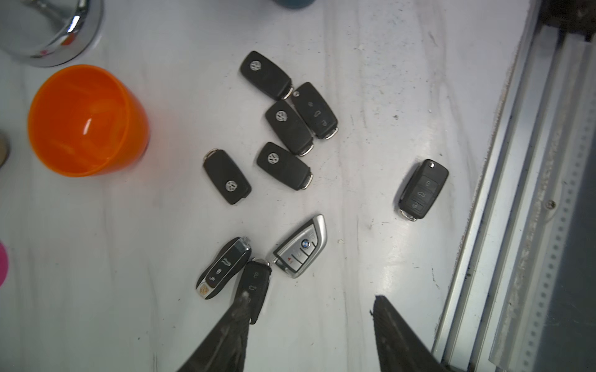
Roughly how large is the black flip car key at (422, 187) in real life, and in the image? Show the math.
Physical size ≈ 6.7 cm
Endpoints: (405, 216), (438, 164)
Apparent size = √((438 − 405)² + (216 − 164)²) = 62 px
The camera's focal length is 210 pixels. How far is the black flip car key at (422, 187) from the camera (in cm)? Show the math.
Distance from the camera = focal length × physical size ÷ apparent size = 210 × 6.7 ÷ 62 = 22.7 cm
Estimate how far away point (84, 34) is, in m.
0.275
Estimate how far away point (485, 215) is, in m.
0.248
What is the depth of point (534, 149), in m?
0.250
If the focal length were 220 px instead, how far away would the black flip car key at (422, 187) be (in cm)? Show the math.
Distance from the camera = focal length × physical size ÷ apparent size = 220 × 6.7 ÷ 62 = 23.8 cm
